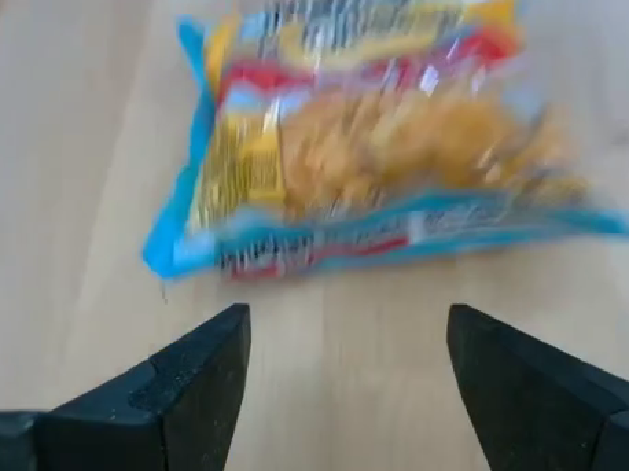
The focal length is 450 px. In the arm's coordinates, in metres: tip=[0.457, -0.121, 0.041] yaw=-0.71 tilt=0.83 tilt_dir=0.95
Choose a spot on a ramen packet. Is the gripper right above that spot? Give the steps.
Ramen packet: pixel (382, 148)
Spot straight below the gripper: (350, 359)
Gap right in the image ≈ 0.014 m
Gap up in the image ≈ 0.053 m
Image right, in the arm's axes = (cos(yaw), sin(yaw)) = (cos(-0.71), sin(-0.71)) = (0.758, -0.652)
Image up, in the arm's axes = (-sin(yaw), cos(yaw)) = (0.652, 0.758)
Move = gap right * image right + gap up * image up = 0.014 * (0.758, -0.652) + 0.053 * (0.652, 0.758) = (0.045, 0.031) m
Goal = tip + move = (0.457, -0.121) + (0.045, 0.031) = (0.502, -0.090) m
Length of the move = sqrt(0.045^2 + 0.031^2) = 0.055 m
Lined up (within 0.02 m)? 0.055 >= 0.02, so no
